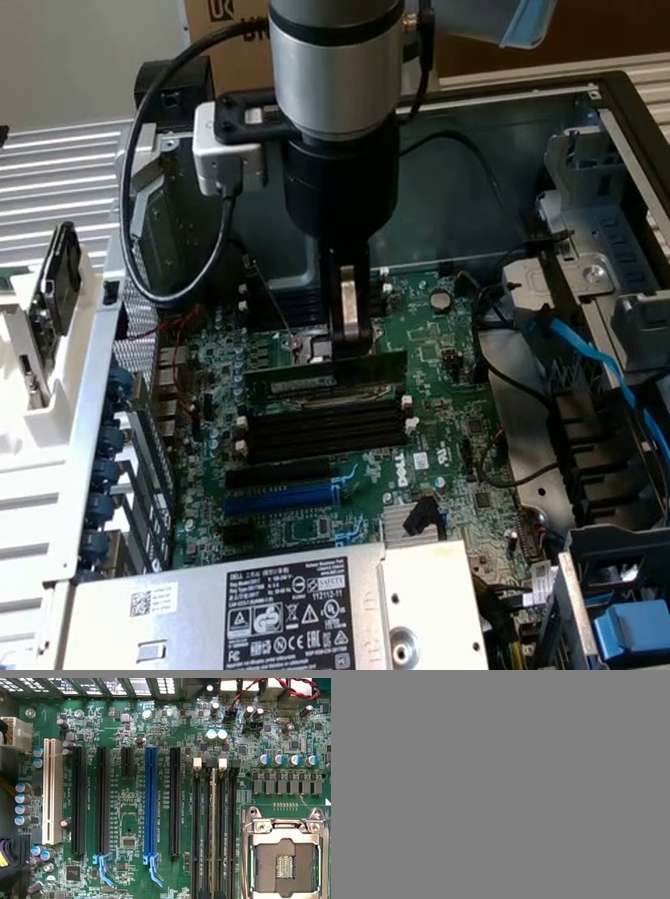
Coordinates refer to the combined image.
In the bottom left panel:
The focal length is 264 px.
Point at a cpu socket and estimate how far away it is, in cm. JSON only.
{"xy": [285, 864], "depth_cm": 22.9}
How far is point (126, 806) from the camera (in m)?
0.229
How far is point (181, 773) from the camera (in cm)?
22.9
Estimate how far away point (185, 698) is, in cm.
23.0
